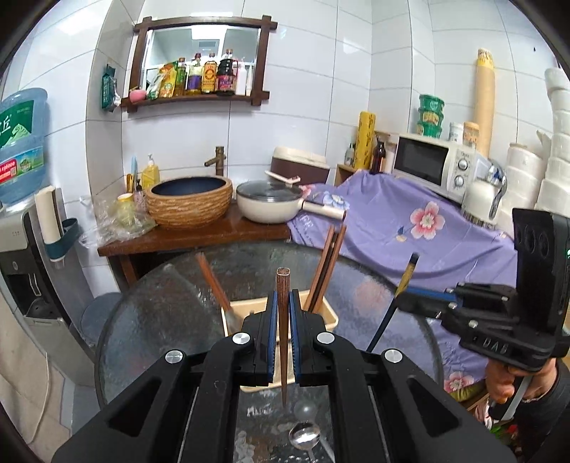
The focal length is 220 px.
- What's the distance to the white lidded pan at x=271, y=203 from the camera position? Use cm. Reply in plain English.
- I'd estimate 81.2cm.
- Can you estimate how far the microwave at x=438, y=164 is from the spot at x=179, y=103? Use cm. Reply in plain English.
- Roughly 127.2cm in a straight line.
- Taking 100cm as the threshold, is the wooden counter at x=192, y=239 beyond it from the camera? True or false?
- false
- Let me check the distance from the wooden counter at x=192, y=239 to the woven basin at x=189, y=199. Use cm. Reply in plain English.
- It's about 14.1cm.
